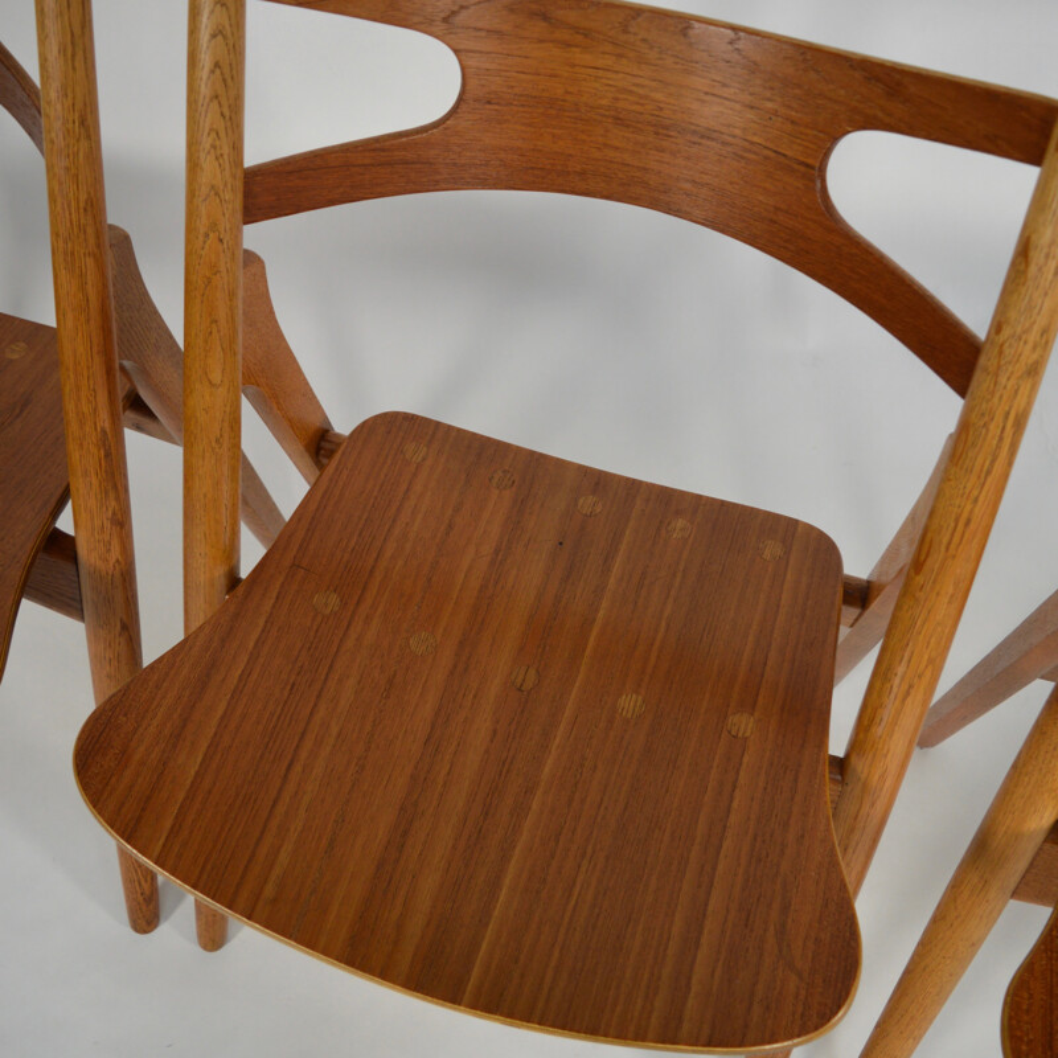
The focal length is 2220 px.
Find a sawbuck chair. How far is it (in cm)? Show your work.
Pixel: (46, 455)
Endpoints: (0, 45), (139, 931)
Apparent span = √((139 − 0)² + (931 − 45)²) = 897 px
True span ≈ 59.6 cm
Distance from the camera = focal length × true span ÷ apparent span = 2220 × 59.6 ÷ 897 = 147.5 cm
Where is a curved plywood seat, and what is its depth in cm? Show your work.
Pixel: (509, 747)
Endpoints: (155, 663), (827, 821)
Apparent span = √((827 − 155)² + (821 − 663)²) = 690 px
True span ≈ 40.9 cm
Distance from the camera = focal length × true span ÷ apparent span = 2220 × 40.9 ÷ 690 = 131.6 cm
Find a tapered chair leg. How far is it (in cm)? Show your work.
Pixel: (139, 893)
Endpoints: (123, 849), (148, 933)
Apparent span = √((148 − 123)² + (933 − 849)²) = 88 px
True span ≈ 6.3 cm
Distance from the camera = focal length × true span ÷ apparent span = 2220 × 6.3 ÷ 88 = 158.9 cm
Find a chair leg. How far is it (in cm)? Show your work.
Pixel: (888, 578)
Endpoints: (835, 684), (951, 438)
Apparent span = √((951 − 835)² + (684 − 438)²) = 272 px
True span ≈ 17.8 cm
Distance from the camera = focal length × true span ÷ apparent span = 2220 × 17.8 ÷ 272 = 145.3 cm
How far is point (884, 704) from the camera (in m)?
1.294
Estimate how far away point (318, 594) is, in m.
1.377
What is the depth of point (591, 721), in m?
1.337
